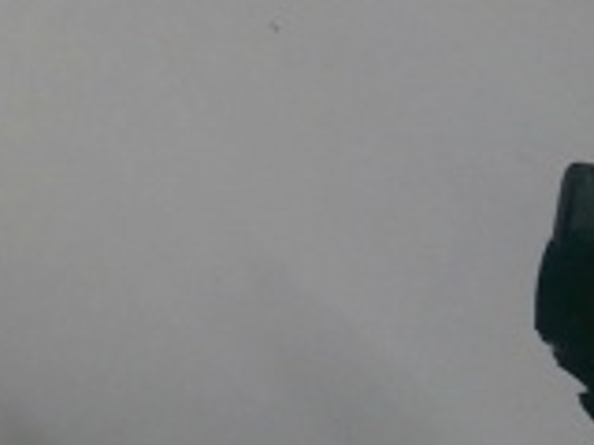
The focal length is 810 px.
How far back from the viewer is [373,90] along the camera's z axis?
0.790 ft

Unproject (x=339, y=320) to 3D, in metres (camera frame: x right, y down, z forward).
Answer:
(0.008, 0.021, 0.185)

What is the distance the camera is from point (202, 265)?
0.178m

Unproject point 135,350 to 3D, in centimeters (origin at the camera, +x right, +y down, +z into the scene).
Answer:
(-3.2, 2.5, 15.9)

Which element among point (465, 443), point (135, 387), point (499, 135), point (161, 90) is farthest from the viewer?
point (499, 135)

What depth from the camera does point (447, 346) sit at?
0.193 m

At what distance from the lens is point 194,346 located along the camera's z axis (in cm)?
16.5

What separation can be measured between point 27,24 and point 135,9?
0.111 ft

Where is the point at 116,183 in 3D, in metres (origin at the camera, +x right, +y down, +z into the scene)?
(-0.041, -0.009, 0.181)

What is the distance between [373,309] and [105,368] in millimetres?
65

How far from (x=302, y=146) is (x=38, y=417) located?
0.334 feet

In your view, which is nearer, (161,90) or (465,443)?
(465,443)

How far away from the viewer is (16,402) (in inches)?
5.61

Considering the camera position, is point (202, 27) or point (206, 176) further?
point (202, 27)

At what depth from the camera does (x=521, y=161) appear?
9.74 inches

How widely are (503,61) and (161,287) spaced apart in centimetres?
15.8

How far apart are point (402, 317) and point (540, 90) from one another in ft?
0.383

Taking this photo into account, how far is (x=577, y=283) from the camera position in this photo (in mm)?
95

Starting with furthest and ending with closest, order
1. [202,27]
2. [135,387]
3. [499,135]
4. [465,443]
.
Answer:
[499,135]
[202,27]
[465,443]
[135,387]

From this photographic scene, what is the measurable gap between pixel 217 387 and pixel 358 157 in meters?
0.083

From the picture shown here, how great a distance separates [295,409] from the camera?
0.548 ft

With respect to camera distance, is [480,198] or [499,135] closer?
[480,198]

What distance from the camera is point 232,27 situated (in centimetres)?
23.3
